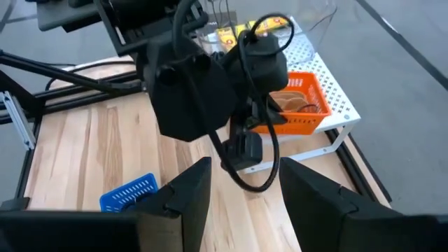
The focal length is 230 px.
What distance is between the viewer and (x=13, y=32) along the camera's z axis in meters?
2.361

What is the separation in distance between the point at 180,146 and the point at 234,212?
0.204m

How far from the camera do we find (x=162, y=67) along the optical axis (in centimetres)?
15.0

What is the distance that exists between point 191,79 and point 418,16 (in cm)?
279.4

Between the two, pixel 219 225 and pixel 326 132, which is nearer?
pixel 219 225

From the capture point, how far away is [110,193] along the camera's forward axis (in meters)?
0.456

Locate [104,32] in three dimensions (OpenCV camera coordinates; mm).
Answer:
(-1180, -934, 2212)

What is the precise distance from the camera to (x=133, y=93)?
2.173 feet

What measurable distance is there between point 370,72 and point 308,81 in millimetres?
1724

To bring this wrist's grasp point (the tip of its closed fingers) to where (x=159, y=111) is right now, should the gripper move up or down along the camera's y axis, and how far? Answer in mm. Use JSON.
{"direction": "up", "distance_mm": 30}

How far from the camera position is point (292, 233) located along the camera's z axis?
0.440m

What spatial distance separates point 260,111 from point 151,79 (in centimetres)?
13.6

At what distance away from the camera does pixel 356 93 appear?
1671 mm

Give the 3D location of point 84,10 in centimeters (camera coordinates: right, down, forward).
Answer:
(-50.2, -41.7, 80.3)

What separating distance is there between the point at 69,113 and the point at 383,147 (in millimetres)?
1663

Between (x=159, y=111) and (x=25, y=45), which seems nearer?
(x=159, y=111)

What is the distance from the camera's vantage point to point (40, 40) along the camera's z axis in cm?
225.1

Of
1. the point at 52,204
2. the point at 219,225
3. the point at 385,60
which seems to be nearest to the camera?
the point at 219,225

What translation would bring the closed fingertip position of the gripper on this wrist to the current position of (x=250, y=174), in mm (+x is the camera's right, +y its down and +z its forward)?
(46, 85, 400)

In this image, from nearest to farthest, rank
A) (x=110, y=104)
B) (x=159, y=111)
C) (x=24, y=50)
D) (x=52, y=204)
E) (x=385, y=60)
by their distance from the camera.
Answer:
(x=159, y=111) → (x=52, y=204) → (x=110, y=104) → (x=385, y=60) → (x=24, y=50)

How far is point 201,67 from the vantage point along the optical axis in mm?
159

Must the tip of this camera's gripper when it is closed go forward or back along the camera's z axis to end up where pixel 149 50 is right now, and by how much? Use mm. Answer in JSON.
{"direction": "forward", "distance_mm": 68}

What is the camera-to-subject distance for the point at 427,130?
147.7 cm

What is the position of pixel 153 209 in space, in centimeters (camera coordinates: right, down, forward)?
(-1.8, 2.1, 5.8)

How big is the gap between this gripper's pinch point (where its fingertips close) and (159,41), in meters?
0.104

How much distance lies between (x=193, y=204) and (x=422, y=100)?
2.091 m

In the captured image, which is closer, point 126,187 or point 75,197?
point 126,187
